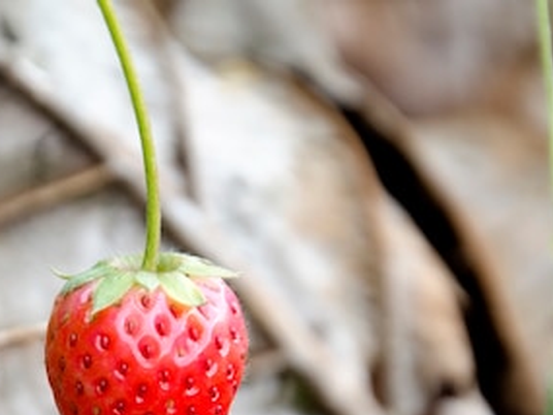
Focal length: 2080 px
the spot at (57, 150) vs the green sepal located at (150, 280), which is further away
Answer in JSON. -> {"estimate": "spot at (57, 150)"}
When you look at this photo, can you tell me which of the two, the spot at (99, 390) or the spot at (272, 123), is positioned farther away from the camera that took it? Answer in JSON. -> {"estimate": "spot at (272, 123)"}
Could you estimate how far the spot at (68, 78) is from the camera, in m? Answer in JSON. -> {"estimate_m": 0.357}
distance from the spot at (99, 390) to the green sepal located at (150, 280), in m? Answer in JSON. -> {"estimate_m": 0.016}
